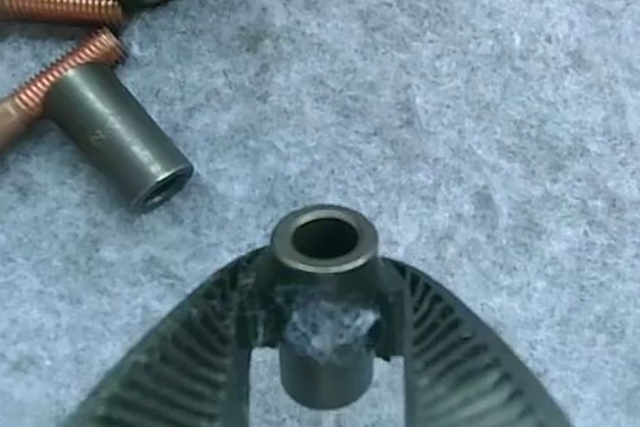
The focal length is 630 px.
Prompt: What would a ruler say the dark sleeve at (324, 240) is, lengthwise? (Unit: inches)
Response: approx. 1.4 in

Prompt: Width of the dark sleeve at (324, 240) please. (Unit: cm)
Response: approx. 2.4 cm

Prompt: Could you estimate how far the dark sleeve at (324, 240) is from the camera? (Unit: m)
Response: approx. 0.114 m

